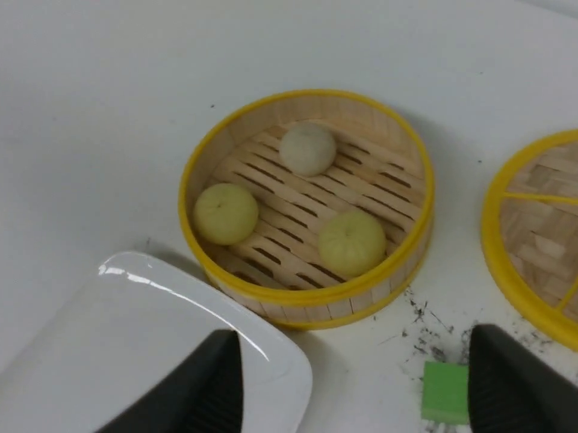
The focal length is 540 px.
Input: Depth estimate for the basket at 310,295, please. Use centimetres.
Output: 40.7 cm.
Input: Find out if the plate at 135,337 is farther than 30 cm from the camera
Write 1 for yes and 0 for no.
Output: 1
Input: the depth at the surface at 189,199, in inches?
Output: 19.4 in.
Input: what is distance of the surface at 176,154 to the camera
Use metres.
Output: 0.600 m.
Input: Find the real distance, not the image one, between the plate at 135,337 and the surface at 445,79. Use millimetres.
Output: 410 mm.
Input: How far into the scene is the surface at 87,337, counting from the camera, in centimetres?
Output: 49.2 cm.
